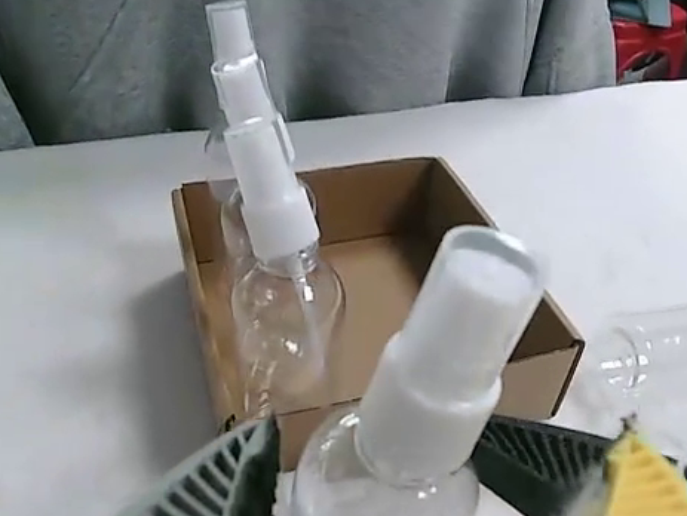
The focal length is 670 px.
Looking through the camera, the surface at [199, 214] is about 37 centimeters away.
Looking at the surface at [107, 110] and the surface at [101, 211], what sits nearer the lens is the surface at [101, 211].
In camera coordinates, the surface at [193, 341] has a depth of 35 centimeters.
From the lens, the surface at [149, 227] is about 42 centimeters away.
